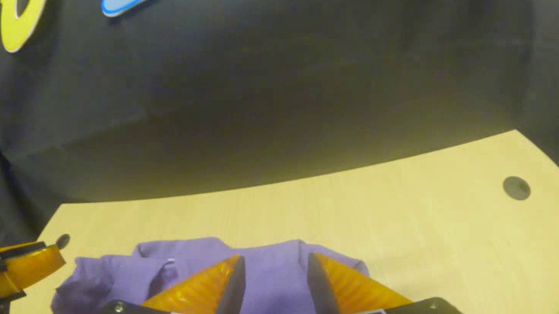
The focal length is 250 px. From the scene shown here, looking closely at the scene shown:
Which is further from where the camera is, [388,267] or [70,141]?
[70,141]

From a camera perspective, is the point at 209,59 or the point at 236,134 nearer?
the point at 209,59

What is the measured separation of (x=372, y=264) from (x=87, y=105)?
1.516 ft

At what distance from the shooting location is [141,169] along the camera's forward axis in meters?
0.371

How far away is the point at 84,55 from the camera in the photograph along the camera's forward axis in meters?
0.237

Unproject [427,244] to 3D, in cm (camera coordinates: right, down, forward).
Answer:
(17.1, 11.7, 22.8)

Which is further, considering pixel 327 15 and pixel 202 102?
pixel 202 102

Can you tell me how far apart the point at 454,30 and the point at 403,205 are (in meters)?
0.281

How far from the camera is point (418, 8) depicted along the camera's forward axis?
0.207 m

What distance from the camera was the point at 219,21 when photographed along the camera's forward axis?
0.225 metres

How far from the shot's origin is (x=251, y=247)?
27.8 cm

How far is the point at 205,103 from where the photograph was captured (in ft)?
0.965

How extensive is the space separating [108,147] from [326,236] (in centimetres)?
37.5

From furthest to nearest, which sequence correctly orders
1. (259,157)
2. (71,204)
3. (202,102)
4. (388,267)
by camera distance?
1. (71,204)
2. (259,157)
3. (202,102)
4. (388,267)

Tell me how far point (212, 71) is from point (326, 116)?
0.518ft

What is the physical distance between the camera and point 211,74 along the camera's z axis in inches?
10.55

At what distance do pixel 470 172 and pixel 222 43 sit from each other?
40.5 centimetres

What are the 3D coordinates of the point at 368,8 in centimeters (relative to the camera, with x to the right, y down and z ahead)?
(10.2, -18.8, 21.4)

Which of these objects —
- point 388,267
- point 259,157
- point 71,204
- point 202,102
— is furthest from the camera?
point 71,204

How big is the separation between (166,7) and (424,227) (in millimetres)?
426

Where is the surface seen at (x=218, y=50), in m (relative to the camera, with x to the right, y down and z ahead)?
(-0.069, -0.138, 0.248)

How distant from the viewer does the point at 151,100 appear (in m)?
0.287

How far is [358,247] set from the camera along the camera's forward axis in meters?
0.256
